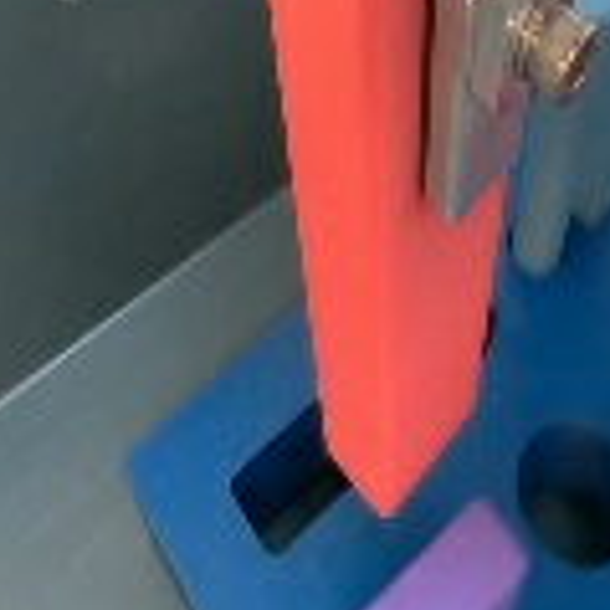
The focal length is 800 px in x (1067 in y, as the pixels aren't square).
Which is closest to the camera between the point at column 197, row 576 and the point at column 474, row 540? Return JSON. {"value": "point at column 474, row 540"}
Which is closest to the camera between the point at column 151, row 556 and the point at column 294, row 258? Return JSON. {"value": "point at column 151, row 556"}
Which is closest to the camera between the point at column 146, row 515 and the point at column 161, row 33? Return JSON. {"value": "point at column 146, row 515"}
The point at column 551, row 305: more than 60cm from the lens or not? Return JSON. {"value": false}
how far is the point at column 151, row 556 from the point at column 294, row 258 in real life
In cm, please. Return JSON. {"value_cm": 12.4}
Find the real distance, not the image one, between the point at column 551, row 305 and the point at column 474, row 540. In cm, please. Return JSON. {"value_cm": 11.5}
